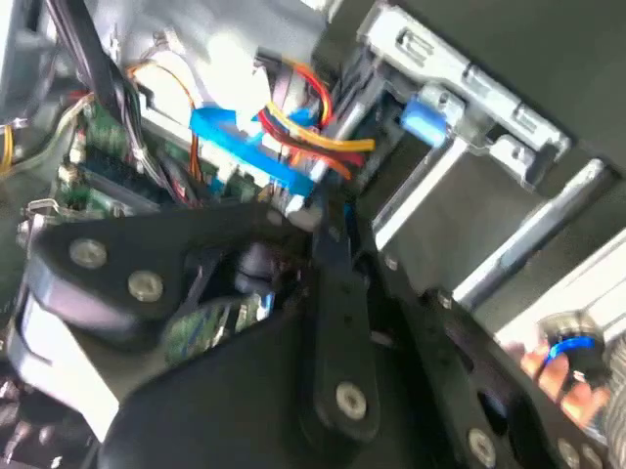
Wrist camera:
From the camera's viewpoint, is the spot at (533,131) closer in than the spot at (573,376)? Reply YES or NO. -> YES
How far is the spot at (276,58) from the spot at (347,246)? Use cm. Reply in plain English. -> distance from the spot at (276,58) to the spot at (347,246) is roughly 8.4 centimeters
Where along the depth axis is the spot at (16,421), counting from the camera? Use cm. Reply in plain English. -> The spot at (16,421) is at a depth of 30.4 centimeters.
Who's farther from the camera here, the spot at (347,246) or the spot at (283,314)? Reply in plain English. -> When the spot at (347,246) and the spot at (283,314) are compared by camera distance, the farther is the spot at (347,246).
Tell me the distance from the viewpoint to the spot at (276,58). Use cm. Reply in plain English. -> The depth at the spot at (276,58) is 14.9 centimeters.
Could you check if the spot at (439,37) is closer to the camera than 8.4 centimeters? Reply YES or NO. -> NO
